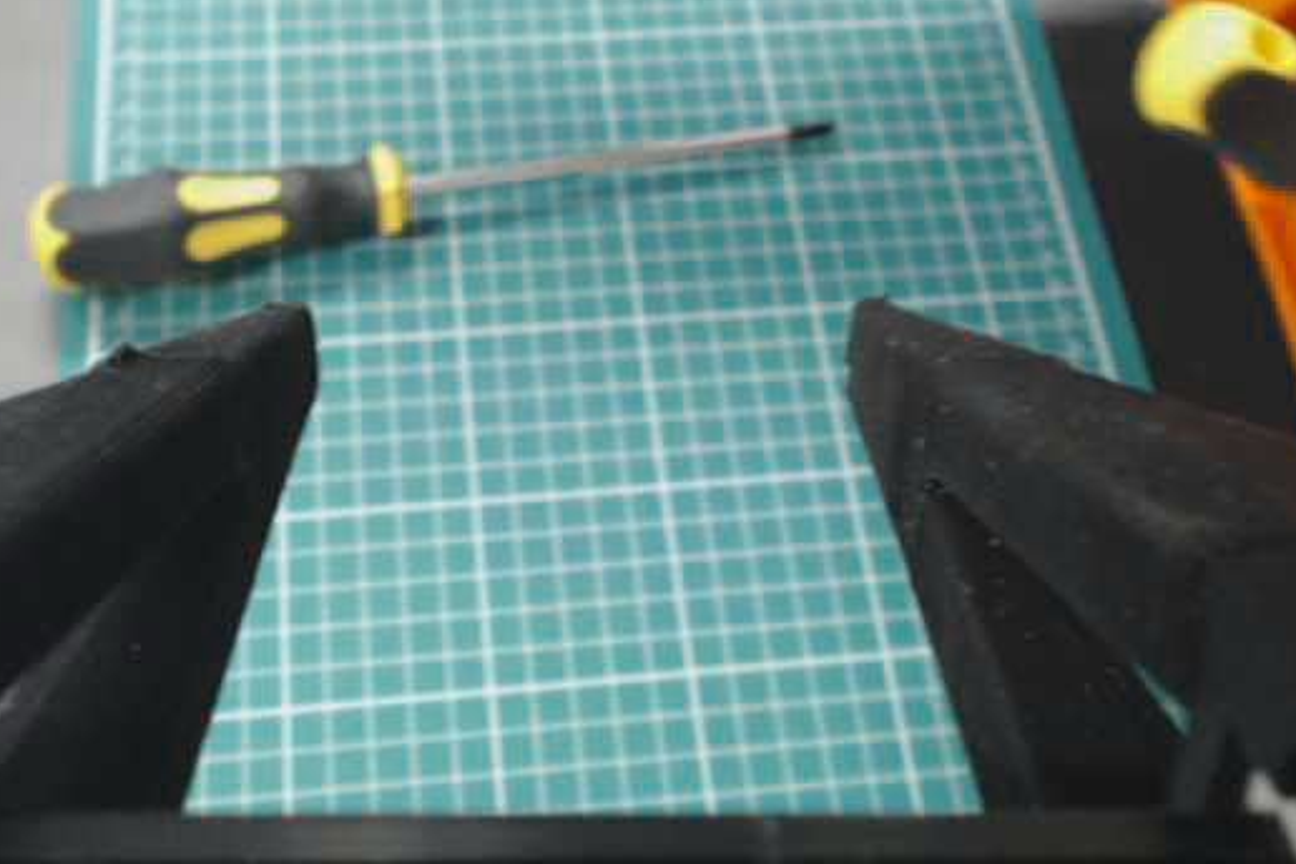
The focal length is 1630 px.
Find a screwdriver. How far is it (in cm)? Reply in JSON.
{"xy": [300, 202], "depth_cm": 41.8}
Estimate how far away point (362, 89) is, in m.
0.467
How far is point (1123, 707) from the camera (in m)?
0.122
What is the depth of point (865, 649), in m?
0.397
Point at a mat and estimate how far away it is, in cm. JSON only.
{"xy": [588, 516], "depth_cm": 41.1}
